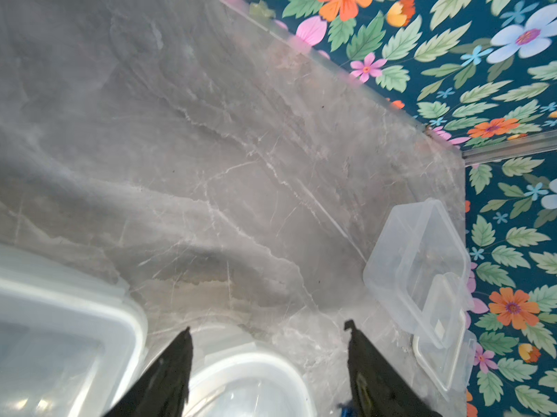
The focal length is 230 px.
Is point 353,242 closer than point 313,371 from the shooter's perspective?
No

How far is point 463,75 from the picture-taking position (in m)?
0.413

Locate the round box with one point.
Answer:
(248, 382)

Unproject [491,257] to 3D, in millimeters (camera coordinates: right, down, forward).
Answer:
(559, 121, 617)

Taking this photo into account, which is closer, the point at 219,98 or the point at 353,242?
the point at 219,98

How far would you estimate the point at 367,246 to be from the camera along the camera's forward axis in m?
0.391

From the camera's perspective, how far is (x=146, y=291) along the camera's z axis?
215 mm

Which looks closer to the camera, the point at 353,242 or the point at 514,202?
the point at 353,242

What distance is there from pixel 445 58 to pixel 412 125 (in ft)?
0.501

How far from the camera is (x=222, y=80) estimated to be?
27.2 cm

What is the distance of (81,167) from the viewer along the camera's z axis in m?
0.196

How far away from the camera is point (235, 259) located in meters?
0.264

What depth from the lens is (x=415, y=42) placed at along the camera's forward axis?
1.169 feet

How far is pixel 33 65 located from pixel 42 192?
3.80 inches

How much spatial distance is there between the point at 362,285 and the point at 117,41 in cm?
42.3

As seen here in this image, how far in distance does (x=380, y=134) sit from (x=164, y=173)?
37.5 centimetres

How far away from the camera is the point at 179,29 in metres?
0.250

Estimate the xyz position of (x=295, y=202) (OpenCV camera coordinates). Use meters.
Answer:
(0.022, -0.008, 0.315)
